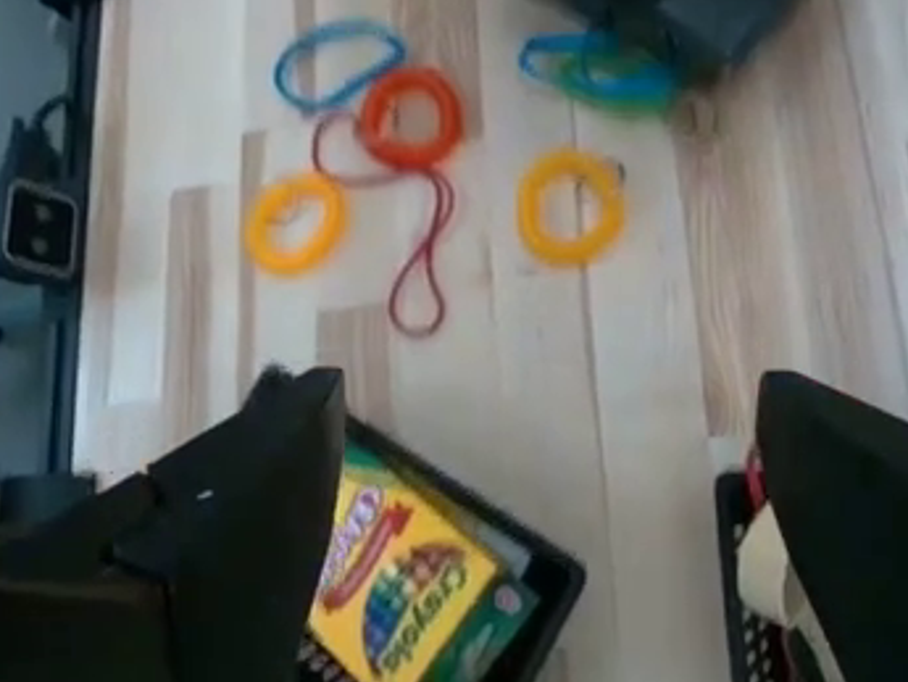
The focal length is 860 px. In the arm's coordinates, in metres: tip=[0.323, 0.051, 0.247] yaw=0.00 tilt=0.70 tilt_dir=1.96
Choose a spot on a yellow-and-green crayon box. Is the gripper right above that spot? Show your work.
Yellow-and-green crayon box: pixel (393, 585)
Where the gripper would land: (692, 472)
Error right in the image ≈ -0.116 m
Error up in the image ≈ -0.045 m
Image right, in the arm's axes = (cos(yaw), sin(yaw)) = (cos(0.00), sin(0.00)) = (1.000, 0.000)
Image up, in the arm's axes = (-sin(yaw), cos(yaw)) = (0.000, 1.000)
Move = error right * image right + error up * image up = -0.116 * (1.000, 0.000) + (-0.045) * (0.000, 1.000) = (-0.116, -0.045) m
New position = tip + move = (0.323, 0.051) + (-0.116, -0.045) = (0.207, 0.006) m
Length of the move = sqrt((-0.116)^2 + (-0.045)^2) = 0.124 m
Lined up (within 0.02 m)? 0.124 >= 0.02, so no
